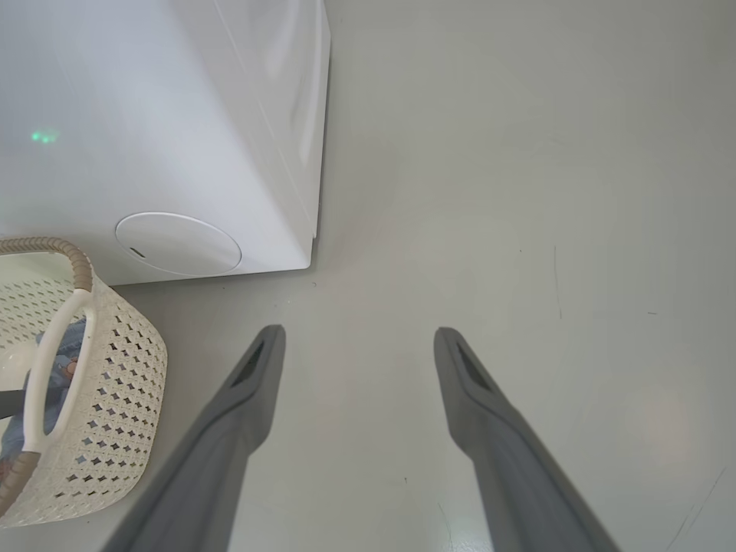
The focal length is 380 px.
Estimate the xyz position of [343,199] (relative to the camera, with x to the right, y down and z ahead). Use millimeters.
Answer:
(-28, -86, 417)

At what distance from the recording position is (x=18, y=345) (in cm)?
38.8

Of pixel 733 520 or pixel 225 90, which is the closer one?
pixel 225 90

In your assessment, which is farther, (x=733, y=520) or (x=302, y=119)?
(x=302, y=119)

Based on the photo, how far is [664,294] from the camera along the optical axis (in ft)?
1.054

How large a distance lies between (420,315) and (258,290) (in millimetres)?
166

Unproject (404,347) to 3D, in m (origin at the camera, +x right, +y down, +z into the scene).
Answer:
(0.032, 0.063, 0.331)

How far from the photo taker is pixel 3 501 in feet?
0.588

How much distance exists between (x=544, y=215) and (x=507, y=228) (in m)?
0.038

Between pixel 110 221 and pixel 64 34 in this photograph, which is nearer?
pixel 64 34

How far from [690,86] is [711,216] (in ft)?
0.594

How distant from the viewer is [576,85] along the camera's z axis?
444mm

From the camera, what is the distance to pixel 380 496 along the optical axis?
280 millimetres

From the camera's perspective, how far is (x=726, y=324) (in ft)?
0.989

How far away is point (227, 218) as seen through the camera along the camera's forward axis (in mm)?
291

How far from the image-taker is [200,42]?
176 millimetres

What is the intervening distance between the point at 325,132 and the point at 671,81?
0.404 m

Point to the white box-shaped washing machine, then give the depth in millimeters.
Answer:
(86,116), 200 millimeters
